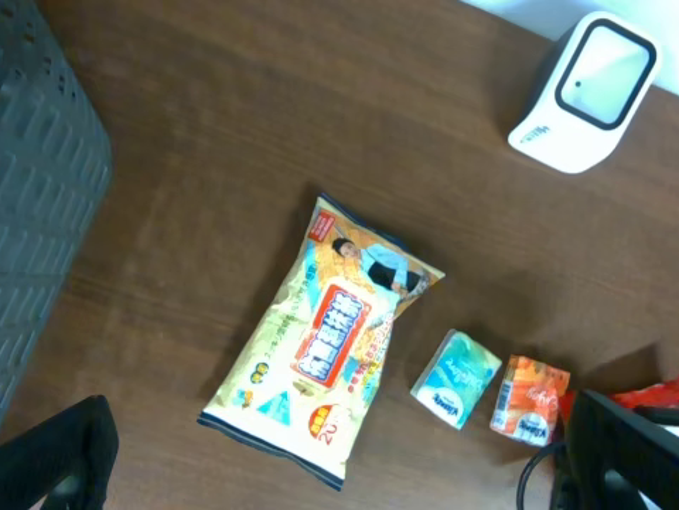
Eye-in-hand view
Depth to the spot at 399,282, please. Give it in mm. 407 mm or so.
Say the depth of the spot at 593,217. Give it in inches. The spot at 593,217 sits about 19.4 in away.
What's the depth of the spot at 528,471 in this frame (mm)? It's roughly 448 mm from the lens.
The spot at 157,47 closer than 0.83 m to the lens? Yes
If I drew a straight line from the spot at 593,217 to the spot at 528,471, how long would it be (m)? Looks like 0.273 m.
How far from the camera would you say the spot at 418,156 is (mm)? It's roughly 469 mm from the lens.
